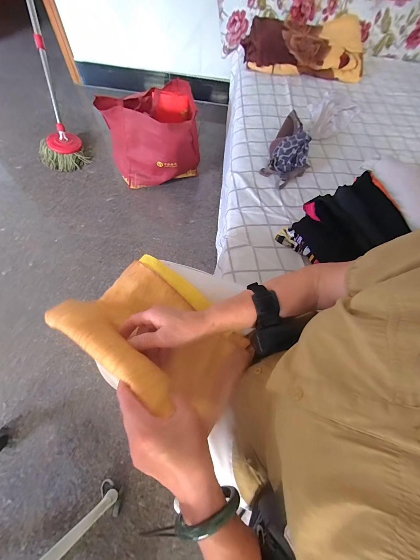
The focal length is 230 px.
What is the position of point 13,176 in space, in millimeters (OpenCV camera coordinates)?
(-1042, -550, 1211)

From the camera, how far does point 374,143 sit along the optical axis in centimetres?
82.3

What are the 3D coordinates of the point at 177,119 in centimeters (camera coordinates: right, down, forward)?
(-15.9, -78.7, 112.1)

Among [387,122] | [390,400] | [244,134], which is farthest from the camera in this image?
[387,122]

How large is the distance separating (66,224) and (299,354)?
1.17 meters

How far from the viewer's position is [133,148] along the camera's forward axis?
1.03 m

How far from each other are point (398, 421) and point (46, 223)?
132.4 cm

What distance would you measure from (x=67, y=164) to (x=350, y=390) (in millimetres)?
1525

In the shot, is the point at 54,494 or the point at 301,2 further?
the point at 301,2

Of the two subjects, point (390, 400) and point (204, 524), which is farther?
point (204, 524)

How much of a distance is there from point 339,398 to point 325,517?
0.263 ft

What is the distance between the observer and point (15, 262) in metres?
0.96

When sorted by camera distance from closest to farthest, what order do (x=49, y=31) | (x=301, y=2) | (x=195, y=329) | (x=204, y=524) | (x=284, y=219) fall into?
(x=204, y=524) → (x=195, y=329) → (x=284, y=219) → (x=301, y=2) → (x=49, y=31)

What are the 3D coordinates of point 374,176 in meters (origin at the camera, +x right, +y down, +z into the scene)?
(0.356, -0.224, 0.495)

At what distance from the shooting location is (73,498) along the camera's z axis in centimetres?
65.3

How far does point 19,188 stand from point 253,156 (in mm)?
1190

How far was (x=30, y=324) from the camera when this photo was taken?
84.8cm

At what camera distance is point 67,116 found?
1436 millimetres

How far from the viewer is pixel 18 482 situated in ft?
2.18

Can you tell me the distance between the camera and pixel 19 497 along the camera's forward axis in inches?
25.69

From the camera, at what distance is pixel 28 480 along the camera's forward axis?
66.7cm

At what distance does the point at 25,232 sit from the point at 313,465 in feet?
4.26

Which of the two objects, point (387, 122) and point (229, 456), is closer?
point (229, 456)
